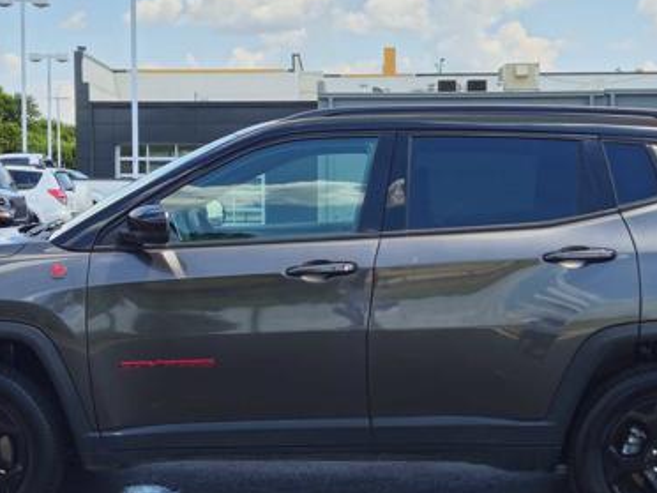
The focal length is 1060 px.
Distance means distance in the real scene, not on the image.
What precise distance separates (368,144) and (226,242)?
74 cm

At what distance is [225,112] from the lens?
42744 mm

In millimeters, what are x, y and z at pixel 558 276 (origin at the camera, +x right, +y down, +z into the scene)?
(946, 124, 4368)

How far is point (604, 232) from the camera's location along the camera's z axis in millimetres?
4430

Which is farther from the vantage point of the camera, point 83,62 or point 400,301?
point 83,62

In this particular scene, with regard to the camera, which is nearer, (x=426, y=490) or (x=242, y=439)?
(x=242, y=439)

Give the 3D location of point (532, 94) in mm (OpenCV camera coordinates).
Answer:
(6691, -4976, 35110)

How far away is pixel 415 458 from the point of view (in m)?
4.51

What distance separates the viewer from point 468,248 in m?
4.40

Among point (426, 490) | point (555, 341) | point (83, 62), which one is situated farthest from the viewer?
point (83, 62)

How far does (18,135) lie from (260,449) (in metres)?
75.0

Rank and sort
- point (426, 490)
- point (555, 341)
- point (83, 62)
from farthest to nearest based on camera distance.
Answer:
point (83, 62)
point (426, 490)
point (555, 341)

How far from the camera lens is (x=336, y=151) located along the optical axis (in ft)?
15.0

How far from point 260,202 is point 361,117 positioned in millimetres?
574

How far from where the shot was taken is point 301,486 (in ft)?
18.0

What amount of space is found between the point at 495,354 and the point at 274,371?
0.91 m

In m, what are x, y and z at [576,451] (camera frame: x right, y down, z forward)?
(1.04, 0.86, 4.45)

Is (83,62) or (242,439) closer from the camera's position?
(242,439)

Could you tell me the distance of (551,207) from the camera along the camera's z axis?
177 inches

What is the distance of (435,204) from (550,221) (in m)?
0.48

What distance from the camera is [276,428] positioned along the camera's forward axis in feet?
14.5

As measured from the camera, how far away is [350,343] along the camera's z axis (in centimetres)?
436

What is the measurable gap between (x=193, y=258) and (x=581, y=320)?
1619 mm
